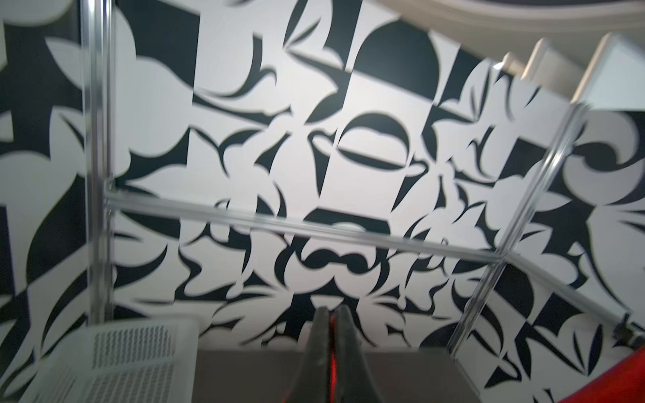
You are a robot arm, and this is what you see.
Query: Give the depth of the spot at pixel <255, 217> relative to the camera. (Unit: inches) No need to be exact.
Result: about 23 inches
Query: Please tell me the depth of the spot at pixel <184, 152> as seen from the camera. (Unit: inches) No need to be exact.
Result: about 21 inches
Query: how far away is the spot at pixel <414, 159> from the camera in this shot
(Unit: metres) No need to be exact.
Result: about 0.65 metres
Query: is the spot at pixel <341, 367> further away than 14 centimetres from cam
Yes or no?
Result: no
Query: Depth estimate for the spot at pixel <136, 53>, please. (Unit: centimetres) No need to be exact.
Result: about 45 centimetres
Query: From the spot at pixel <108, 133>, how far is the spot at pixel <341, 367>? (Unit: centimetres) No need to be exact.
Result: about 64 centimetres
